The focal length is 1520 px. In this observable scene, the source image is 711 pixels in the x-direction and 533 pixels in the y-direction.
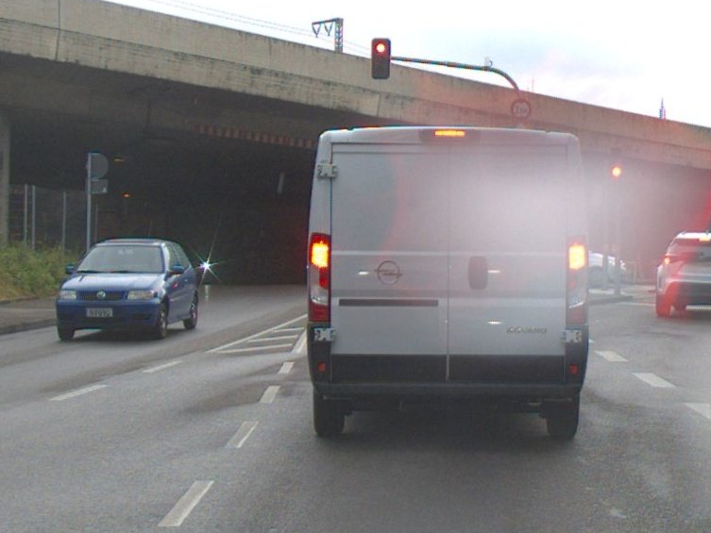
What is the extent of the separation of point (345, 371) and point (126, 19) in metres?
32.6

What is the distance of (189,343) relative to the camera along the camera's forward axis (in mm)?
20674

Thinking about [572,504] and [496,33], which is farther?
[496,33]

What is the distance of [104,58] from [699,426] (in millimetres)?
31581

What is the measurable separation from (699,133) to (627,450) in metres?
56.3

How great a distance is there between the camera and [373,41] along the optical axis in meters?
40.9

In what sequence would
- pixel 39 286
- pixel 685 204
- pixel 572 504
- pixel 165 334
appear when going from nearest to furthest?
pixel 572 504 → pixel 165 334 → pixel 39 286 → pixel 685 204

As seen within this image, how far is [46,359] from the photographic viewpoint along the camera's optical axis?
1814 centimetres

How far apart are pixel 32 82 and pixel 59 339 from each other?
2176cm

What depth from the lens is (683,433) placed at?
11.7m

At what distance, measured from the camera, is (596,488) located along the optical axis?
8.94 m

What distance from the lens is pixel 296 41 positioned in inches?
1848

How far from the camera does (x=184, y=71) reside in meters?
43.5

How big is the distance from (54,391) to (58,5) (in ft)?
89.7

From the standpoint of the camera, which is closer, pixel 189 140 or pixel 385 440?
pixel 385 440

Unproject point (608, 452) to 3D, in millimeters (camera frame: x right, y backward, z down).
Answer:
(1759, -10543, 1231)

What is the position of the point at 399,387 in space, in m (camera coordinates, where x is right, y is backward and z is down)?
(0.31, -10.69, 0.81)

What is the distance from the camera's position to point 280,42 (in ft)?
152

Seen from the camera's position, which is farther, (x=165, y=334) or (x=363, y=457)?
(x=165, y=334)

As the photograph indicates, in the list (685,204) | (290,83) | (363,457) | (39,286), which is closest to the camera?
(363,457)

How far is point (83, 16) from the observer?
134 feet

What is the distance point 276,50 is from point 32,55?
863cm

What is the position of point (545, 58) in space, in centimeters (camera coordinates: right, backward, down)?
(510, -4066, -535)
